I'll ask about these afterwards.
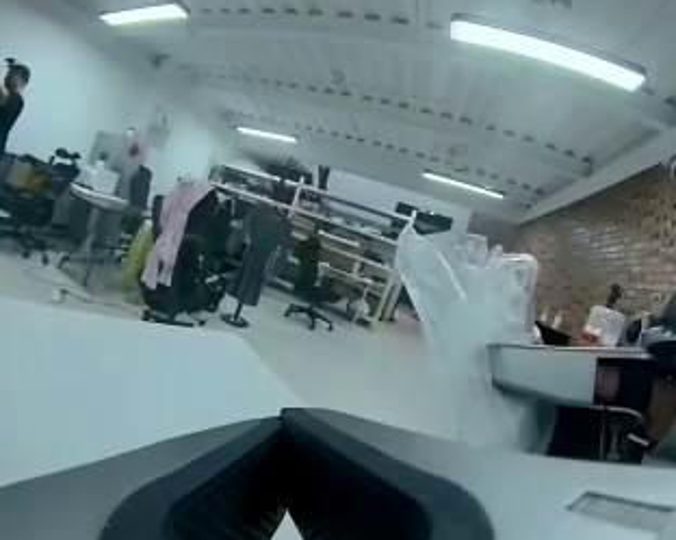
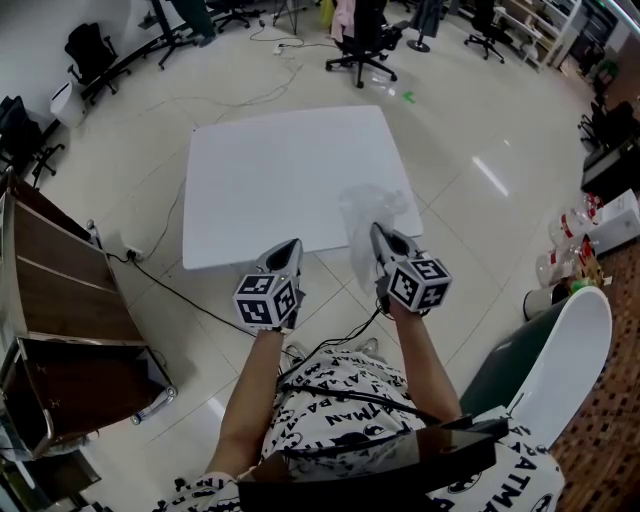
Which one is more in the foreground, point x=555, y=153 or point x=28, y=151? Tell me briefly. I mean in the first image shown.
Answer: The nearer one is point x=28, y=151.
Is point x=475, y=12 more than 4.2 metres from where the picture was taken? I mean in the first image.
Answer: No
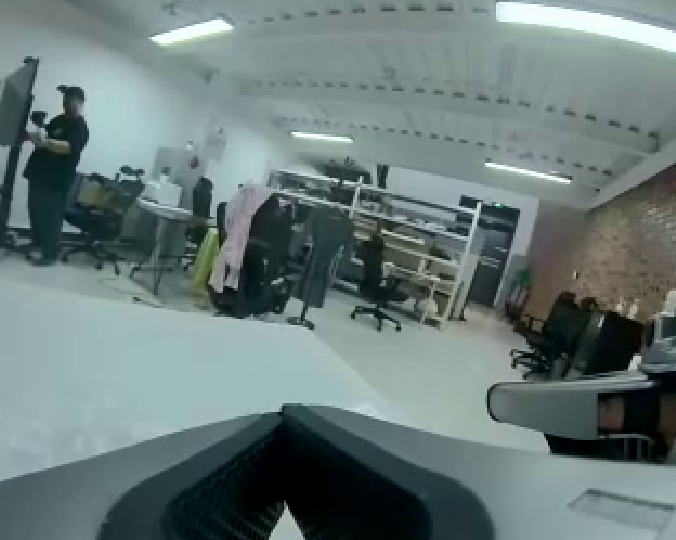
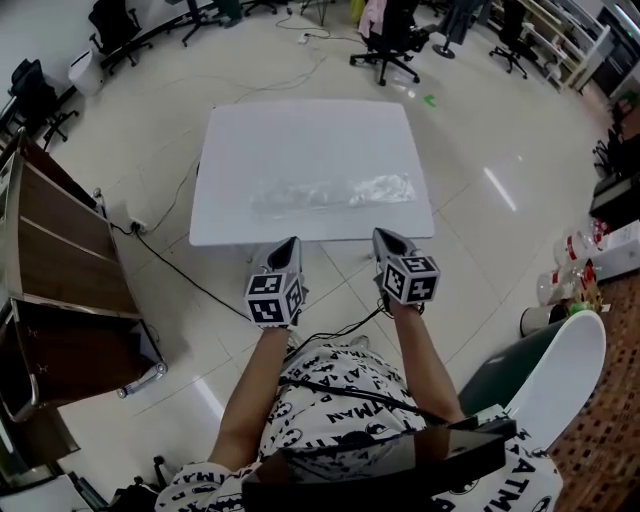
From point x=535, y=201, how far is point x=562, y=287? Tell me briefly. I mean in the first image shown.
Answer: Roughly 1.91 metres in a straight line.
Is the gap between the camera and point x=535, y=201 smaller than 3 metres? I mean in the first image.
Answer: No
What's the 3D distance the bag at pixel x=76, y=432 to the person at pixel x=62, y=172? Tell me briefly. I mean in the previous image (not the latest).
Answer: It comes to 2.81 metres.
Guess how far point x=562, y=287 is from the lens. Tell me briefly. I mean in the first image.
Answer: Close to 3.03 metres.
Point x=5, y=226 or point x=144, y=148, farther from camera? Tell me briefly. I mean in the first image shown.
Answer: The more distant is point x=144, y=148.
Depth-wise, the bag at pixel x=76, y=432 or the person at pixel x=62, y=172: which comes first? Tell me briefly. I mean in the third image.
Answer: the bag
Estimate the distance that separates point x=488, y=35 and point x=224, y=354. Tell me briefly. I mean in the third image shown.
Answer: Straight line: 2.62 metres.
